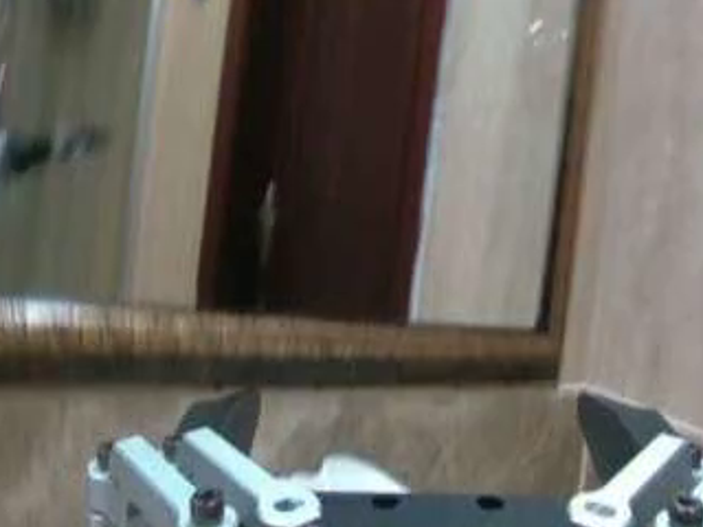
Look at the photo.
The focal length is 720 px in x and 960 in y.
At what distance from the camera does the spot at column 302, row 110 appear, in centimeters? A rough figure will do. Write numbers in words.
One hundred sixty centimetres
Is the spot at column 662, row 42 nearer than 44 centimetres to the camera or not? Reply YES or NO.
NO
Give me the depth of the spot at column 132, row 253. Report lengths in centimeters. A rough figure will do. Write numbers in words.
One hundred ninety-seven centimetres
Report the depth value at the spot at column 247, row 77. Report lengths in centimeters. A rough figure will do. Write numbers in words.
One hundred sixty-six centimetres
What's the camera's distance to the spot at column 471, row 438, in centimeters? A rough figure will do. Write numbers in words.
Seventy-five centimetres
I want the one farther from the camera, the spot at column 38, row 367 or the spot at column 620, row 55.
The spot at column 620, row 55
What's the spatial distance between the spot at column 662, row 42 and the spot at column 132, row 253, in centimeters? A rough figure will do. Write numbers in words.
One hundred forty-nine centimetres
